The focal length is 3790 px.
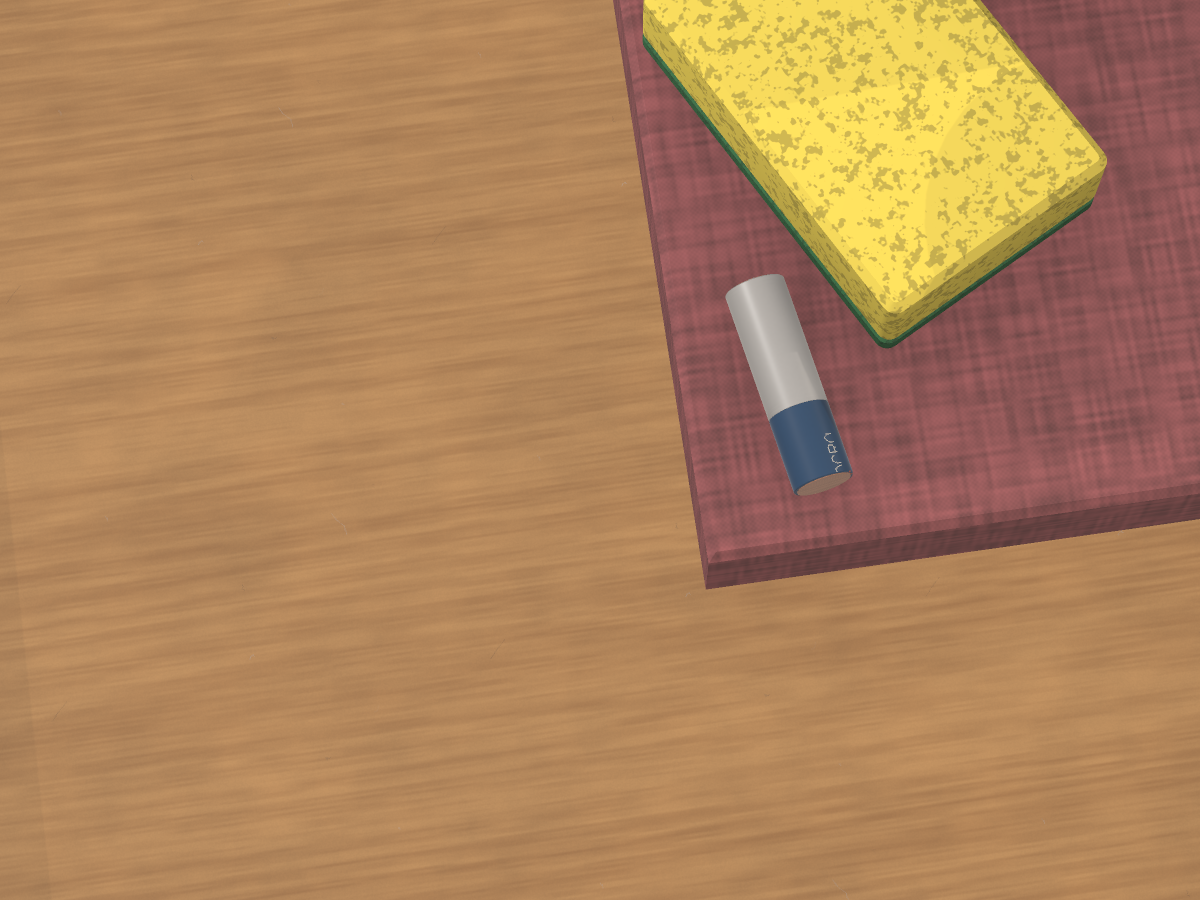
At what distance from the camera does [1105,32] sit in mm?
900

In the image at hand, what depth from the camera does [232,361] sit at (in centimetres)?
176.6

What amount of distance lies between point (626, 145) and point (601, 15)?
0.07 m

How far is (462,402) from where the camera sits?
1761 millimetres

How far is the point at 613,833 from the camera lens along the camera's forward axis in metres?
1.71

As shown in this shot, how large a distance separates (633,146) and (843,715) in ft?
0.95

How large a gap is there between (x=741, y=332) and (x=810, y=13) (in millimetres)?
75

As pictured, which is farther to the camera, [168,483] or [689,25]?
[168,483]

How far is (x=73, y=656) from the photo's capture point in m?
1.73

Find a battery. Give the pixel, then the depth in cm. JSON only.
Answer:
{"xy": [789, 384], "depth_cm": 86.2}

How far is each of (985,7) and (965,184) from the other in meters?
0.04

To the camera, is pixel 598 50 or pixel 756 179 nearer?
pixel 756 179

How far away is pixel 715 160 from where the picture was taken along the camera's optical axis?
35.11 inches

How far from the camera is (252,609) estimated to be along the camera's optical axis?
1.74 metres

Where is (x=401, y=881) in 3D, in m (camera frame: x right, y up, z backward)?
(-0.089, -0.194, -1.701)

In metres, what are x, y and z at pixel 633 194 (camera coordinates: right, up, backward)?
(0.016, 0.121, -1.788)

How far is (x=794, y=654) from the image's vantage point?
172.9cm
